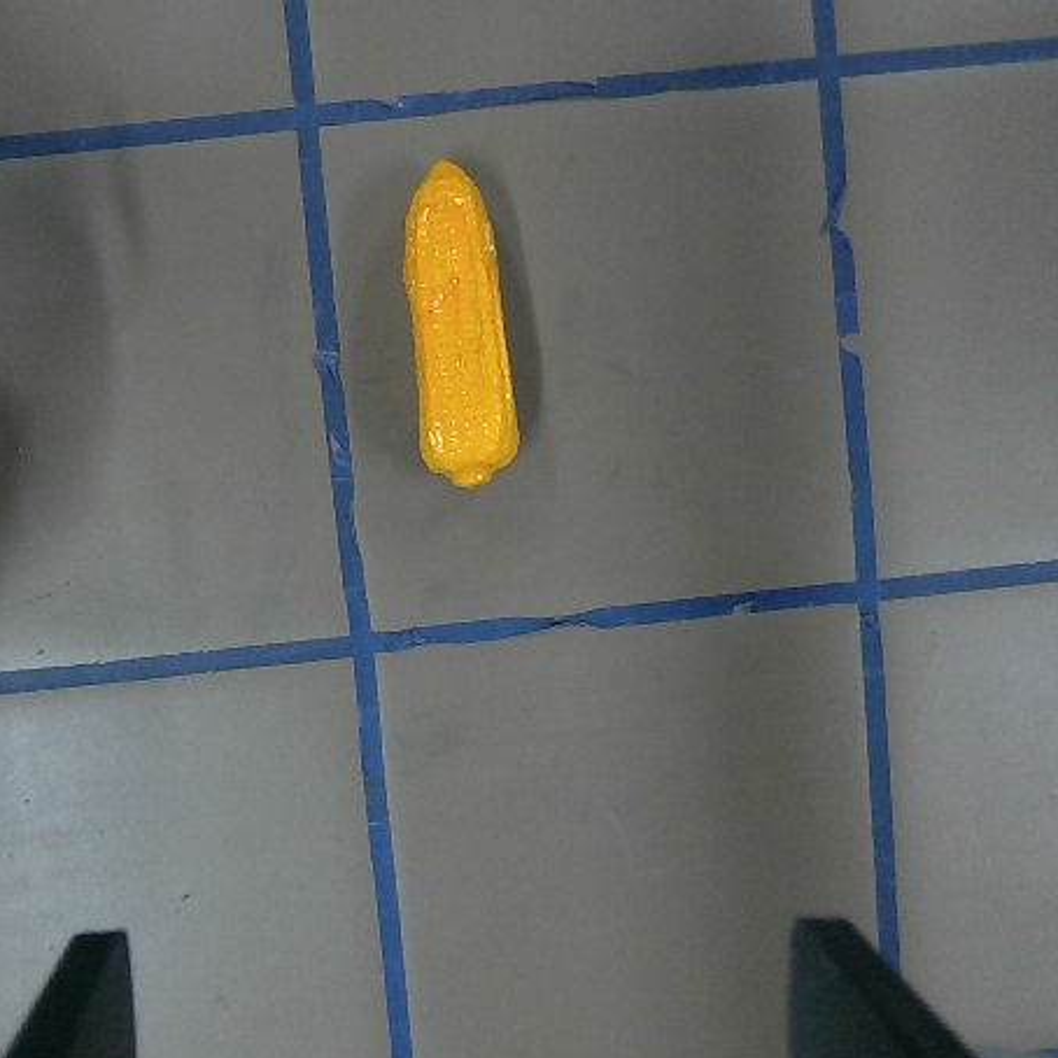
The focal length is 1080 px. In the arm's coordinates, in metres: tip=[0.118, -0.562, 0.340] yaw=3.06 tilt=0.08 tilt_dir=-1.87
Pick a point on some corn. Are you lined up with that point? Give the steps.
Corn: pixel (469, 420)
Spot straight below the gripper: (389, 678)
Gap right in the image ~ 0.034 m
Gap up in the image ~ 0.113 m
Image right, in the arm's axes = (cos(yaw), sin(yaw)) = (cos(3.06), sin(3.06)) = (-0.997, 0.082)
Image up, in the arm's axes = (-sin(yaw), cos(yaw)) = (-0.082, -0.997)
Move = gap right * image right + gap up * image up = 0.034 * (-0.997, 0.082) + 0.113 * (-0.082, -0.997) = (-0.043, -0.110) m
Target = tip + move = (0.118, -0.562) + (-0.043, -0.110) = (0.075, -0.672) m
Length of the move = sqrt((-0.043)**2 + (-0.110)**2) = 0.118 m
Lined up (within 0.02 m)? 0.118 >= 0.02, so no
